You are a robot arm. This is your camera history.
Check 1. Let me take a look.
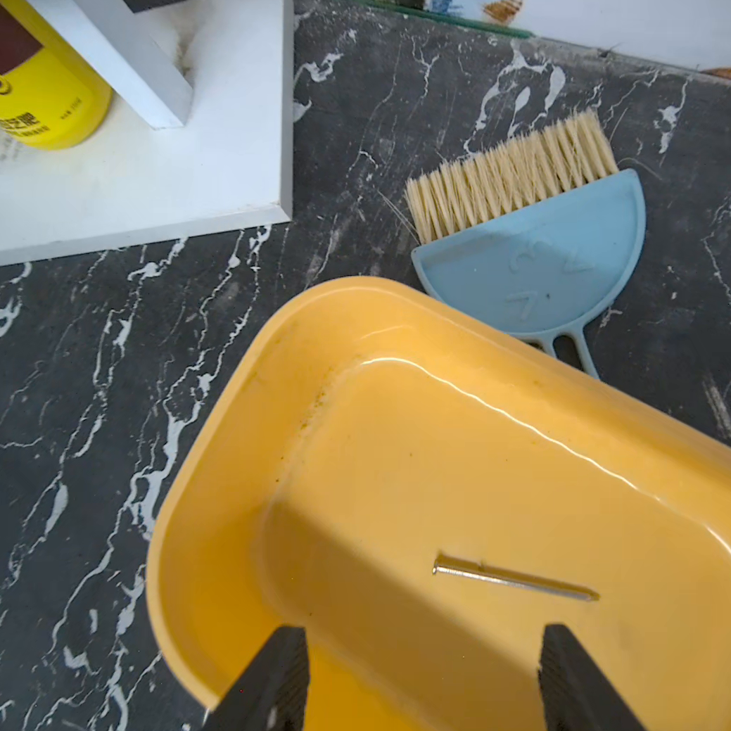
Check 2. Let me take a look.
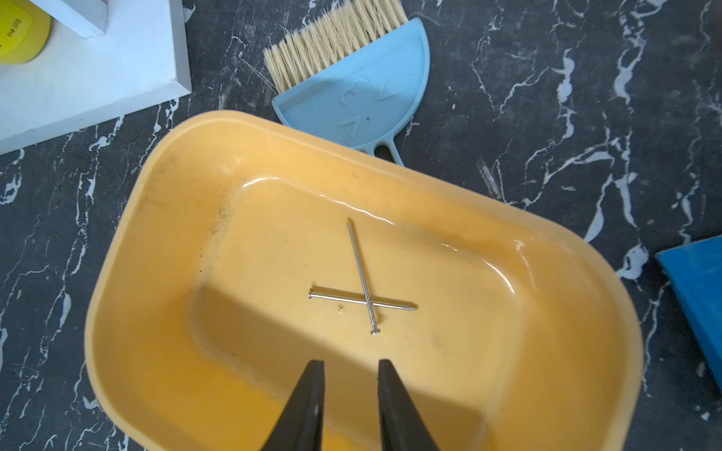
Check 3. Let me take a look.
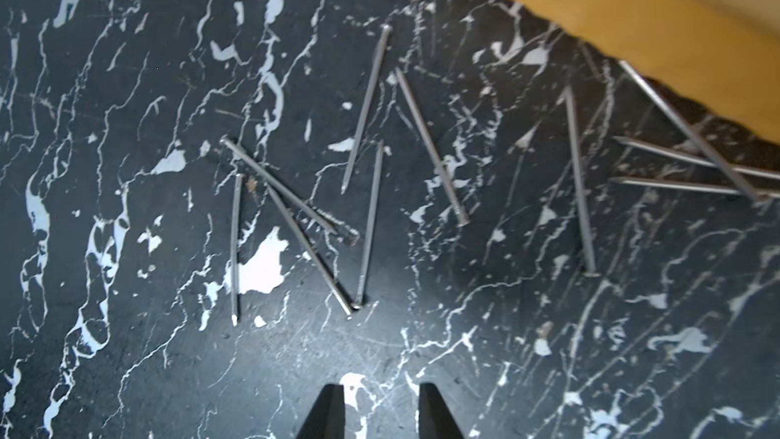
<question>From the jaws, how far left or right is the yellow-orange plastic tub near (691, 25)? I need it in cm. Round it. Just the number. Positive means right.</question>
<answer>+9</answer>
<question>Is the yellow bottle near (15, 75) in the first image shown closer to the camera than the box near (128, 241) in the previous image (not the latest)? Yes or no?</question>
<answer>No</answer>
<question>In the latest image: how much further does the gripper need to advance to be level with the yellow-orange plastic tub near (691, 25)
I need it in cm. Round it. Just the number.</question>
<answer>4</answer>
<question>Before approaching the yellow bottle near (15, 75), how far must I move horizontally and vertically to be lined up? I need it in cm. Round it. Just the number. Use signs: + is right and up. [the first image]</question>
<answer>[-22, +11]</answer>
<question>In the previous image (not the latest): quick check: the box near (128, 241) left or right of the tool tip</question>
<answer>left</answer>
